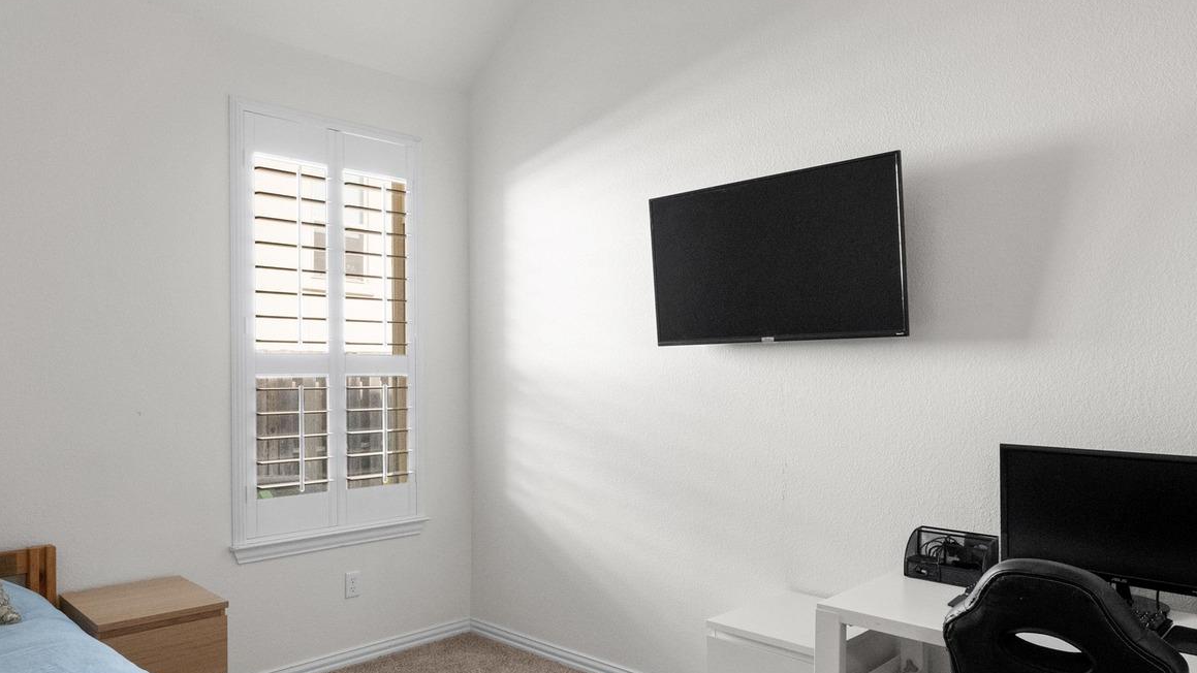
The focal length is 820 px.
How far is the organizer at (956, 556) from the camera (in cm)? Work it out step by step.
Edge pixels: (905, 548), (998, 561)
True size ≈ 27.6 cm
Apparent size = √((998 - 905)² + (561 - 548)²) = 94 px
Distance from the camera = focal length × true size / apparent size = 820 × 27.6 / 94 = 240.8 cm
